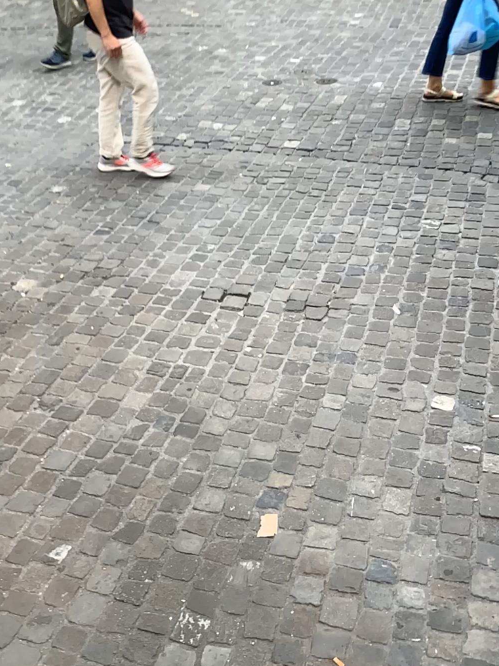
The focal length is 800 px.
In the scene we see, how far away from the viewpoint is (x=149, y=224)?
173 inches

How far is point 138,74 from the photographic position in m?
4.71

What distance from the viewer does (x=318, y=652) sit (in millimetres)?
2113

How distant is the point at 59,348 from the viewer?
11.2ft

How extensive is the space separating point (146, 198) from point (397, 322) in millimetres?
1904

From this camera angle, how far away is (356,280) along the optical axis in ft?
12.5

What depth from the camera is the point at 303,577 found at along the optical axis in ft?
7.65

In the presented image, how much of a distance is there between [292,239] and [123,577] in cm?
227

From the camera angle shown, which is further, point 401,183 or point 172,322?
point 401,183

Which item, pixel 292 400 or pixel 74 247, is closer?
pixel 292 400

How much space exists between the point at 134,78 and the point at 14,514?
2.97m

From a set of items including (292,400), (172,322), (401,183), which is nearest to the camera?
(292,400)

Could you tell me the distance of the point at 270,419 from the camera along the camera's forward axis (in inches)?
116

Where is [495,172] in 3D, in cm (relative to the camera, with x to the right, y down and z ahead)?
(149, -97, 487)

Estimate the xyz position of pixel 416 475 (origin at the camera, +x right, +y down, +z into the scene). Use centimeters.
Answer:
(56, 48, 267)

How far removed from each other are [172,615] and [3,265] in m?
2.38

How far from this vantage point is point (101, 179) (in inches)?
195

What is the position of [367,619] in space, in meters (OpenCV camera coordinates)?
(0.33, 0.79, 2.20)

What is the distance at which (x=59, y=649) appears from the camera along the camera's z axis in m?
2.16

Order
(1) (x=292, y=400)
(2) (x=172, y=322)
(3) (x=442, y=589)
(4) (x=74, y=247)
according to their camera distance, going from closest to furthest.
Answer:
(3) (x=442, y=589)
(1) (x=292, y=400)
(2) (x=172, y=322)
(4) (x=74, y=247)

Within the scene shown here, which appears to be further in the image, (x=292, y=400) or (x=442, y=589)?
(x=292, y=400)

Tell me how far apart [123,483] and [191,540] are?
1.17 feet

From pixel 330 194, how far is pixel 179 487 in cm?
248
